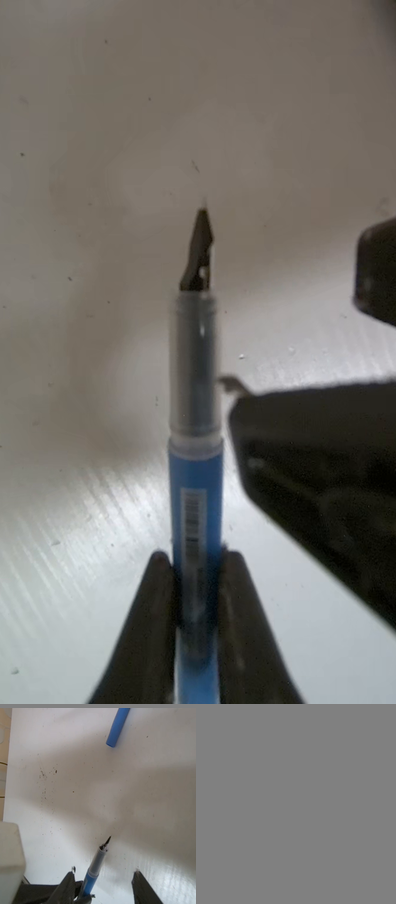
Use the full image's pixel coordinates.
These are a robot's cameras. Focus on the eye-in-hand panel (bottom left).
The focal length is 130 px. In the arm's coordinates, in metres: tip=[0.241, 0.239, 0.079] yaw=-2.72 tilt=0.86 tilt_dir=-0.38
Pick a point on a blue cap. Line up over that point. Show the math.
Blue cap: pixel (119, 723)
Where the gripper would land: (141, 857)
Offset right in the picture ≈ -0.016 m
Offset up in the picture ≈ 0.160 m
Picture right, in the arm's axes = (cos(yaw), sin(yaw)) = (cos(-2.72), sin(-2.72)) = (-0.912, -0.409)
Picture up, in the arm's axes = (-sin(yaw), cos(yaw)) = (0.409, -0.912)
Move = offset right * picture right + offset up * picture up = -0.016 * (-0.912, -0.409) + 0.160 * (0.409, -0.912) = (0.080, -0.139) m
Target = tip + move = (0.241, 0.239) + (0.080, -0.139) = (0.321, 0.100) m
Distance to move = sqrt(0.080^2 + (-0.139)^2) = 0.160 m
Lined up before the move (within 0.02 m)? 0.160 >= 0.02, so no
